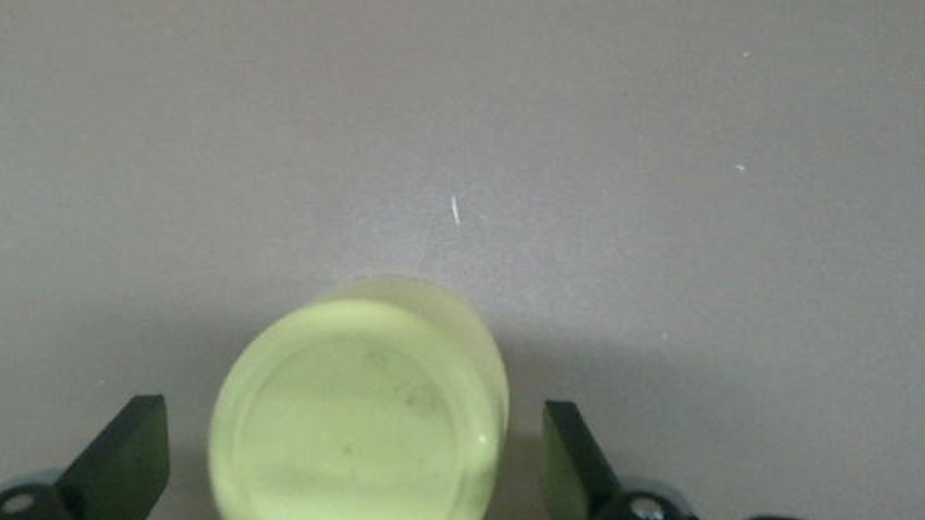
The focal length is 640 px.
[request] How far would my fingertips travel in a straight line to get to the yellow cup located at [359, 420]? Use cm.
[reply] About 4.8 cm
